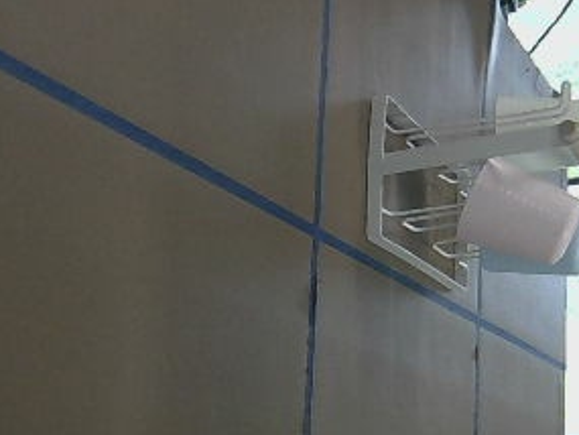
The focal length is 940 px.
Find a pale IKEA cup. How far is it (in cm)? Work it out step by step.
Location: (519, 216)
Edge pixels: (470, 195), (573, 233)
Size in the image = √((573 - 470)² + (233 - 195)²) = 110 px
Actual size ≈ 8.8 cm
Distance = focal length × actual size / size in the image = 940 × 8.8 / 110 = 75.2 cm
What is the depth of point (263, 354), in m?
0.679
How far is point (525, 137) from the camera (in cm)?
75.6
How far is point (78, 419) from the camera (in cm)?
51.6
